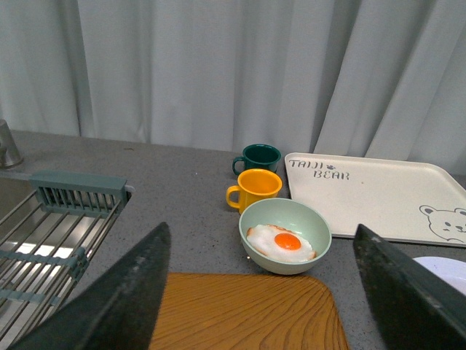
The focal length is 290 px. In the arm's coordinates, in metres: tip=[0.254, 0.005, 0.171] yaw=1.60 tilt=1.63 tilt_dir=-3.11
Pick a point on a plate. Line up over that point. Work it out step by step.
Plate: pixel (450, 270)
Where the gripper would land: below the picture
Gap right in the picture ~ 0.304 m
Gap up in the picture ~ 0.219 m
Picture right, in the arm's axes = (cos(yaw), sin(yaw)) = (cos(1.60), sin(1.60)) = (-0.029, 1.000)
Picture up, in the arm's axes = (-sin(yaw), cos(yaw)) = (-1.000, -0.029)
Move = gap right * picture right + gap up * picture up = 0.304 * (-0.029, 1.000) + 0.219 * (-1.000, -0.029) = (-0.228, 0.298) m
New position = tip + move = (0.254, 0.005) + (-0.228, 0.298) = (0.026, 0.303) m
Distance to move = sqrt((-0.228)**2 + 0.298**2) = 0.375 m
Lined up already (within 0.02 m)? 0.375 >= 0.02, so no
